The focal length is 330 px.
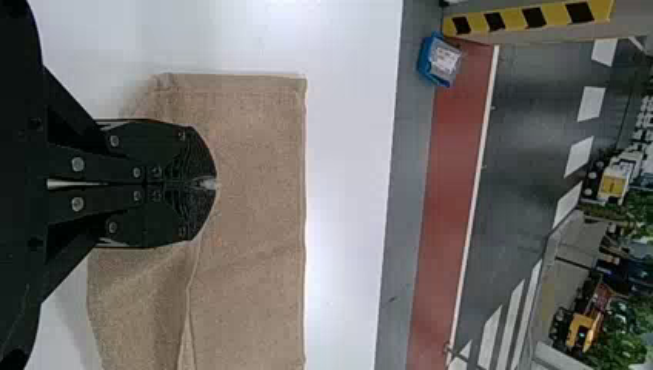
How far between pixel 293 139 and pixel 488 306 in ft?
14.731

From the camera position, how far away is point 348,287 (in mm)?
535

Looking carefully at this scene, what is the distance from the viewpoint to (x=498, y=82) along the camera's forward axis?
2.790 m

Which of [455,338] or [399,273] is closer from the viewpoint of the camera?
[399,273]

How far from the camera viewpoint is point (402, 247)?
2.241m

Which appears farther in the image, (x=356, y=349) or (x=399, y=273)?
(x=399, y=273)

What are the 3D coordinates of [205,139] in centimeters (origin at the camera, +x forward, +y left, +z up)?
(32.3, 11.8, 4.3)

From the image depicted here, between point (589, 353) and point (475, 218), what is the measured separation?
7.702 metres

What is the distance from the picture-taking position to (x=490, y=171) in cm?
311.4

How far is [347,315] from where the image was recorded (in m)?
0.549

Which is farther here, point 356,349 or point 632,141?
point 632,141

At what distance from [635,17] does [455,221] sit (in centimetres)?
169.0

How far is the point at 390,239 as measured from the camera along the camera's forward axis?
211.4 centimetres

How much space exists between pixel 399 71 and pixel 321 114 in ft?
5.056

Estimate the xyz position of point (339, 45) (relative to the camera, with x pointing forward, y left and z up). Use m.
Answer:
(0.413, -0.016, 0.172)

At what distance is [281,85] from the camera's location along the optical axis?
0.370 m

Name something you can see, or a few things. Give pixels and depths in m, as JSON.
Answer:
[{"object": "towel", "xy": [254, 224], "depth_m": 0.383}]

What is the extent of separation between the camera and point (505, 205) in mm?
3671
